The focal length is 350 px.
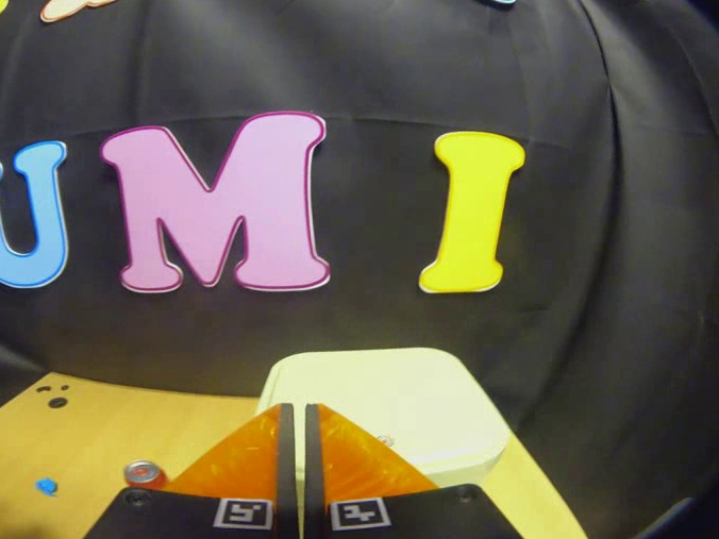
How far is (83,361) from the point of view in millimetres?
565

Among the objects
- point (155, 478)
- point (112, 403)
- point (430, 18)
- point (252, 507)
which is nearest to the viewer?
point (252, 507)

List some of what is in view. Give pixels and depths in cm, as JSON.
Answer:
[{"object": "lid", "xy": [399, 394], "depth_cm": 28.9}]

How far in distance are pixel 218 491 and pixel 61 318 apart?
2.299ft

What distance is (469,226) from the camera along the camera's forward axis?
534mm

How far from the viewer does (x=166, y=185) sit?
1.402 ft

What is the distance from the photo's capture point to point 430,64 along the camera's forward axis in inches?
16.82

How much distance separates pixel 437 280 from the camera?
1.857 ft

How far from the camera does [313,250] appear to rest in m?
0.510

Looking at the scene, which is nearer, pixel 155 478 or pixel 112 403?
pixel 155 478

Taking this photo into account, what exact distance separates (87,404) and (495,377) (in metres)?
0.946

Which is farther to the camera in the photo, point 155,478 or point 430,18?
point 430,18

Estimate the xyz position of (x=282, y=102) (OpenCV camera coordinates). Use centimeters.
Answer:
(-9.9, -26.8, 41.8)

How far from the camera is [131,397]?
624 millimetres

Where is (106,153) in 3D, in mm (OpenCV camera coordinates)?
(-376, -204, 385)

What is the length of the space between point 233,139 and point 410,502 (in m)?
0.488

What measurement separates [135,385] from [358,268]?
607 millimetres

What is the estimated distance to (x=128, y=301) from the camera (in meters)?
0.499
